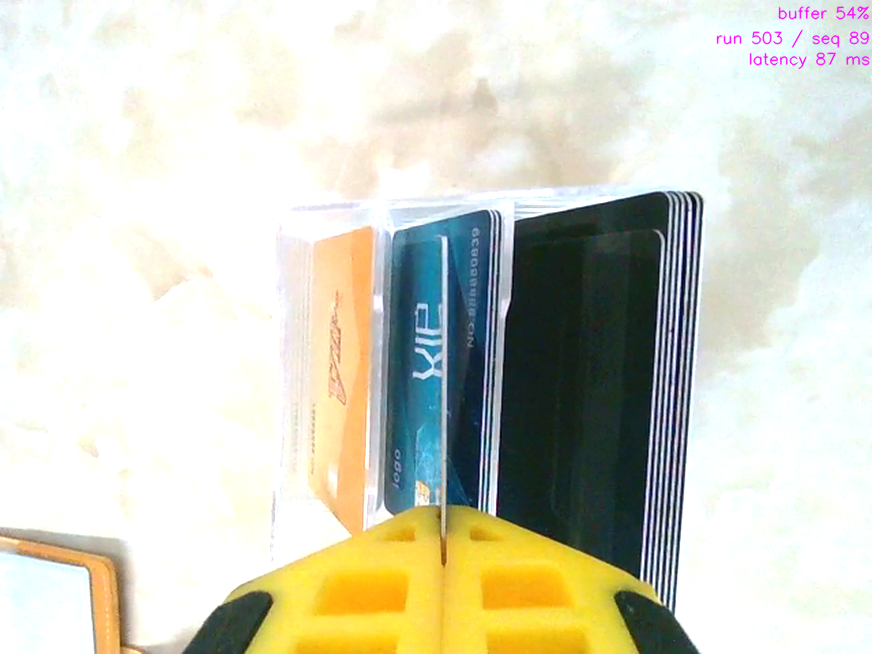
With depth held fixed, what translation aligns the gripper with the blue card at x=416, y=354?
Left by 0.6 cm; up by 0.4 cm
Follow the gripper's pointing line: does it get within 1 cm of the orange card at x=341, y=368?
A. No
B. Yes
A.
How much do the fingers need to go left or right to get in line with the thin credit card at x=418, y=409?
Left by 0.5 cm
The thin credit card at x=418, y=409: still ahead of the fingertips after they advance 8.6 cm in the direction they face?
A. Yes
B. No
B.
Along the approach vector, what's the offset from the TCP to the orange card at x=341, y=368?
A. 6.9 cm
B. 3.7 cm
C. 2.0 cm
A.
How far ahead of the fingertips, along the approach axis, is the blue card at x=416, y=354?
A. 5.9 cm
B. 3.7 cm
A.
